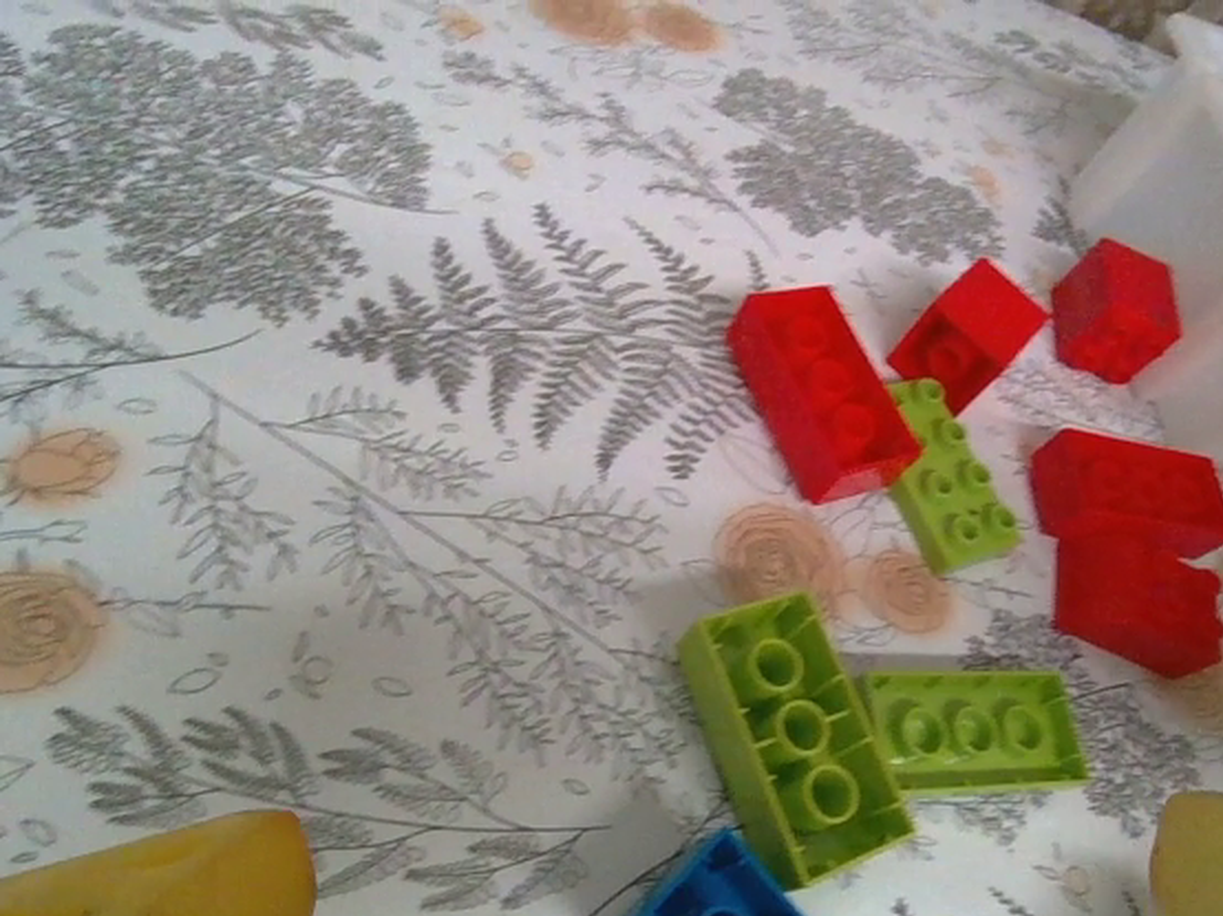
The lime green lego located at 811,789 — how wide is it in reality?

37 mm

How long does the lime green lego located at 811,789 measure from end to end?

63 mm

Depth of the lime green lego located at 811,789 from the viewer?

202 mm

